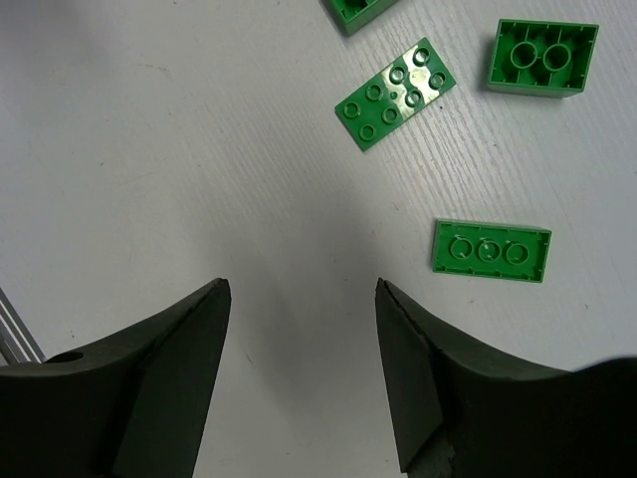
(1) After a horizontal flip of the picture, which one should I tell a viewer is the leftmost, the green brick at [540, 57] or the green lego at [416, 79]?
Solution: the green brick
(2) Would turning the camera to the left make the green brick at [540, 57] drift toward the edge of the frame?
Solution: yes
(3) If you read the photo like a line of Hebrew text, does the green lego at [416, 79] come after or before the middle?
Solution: before
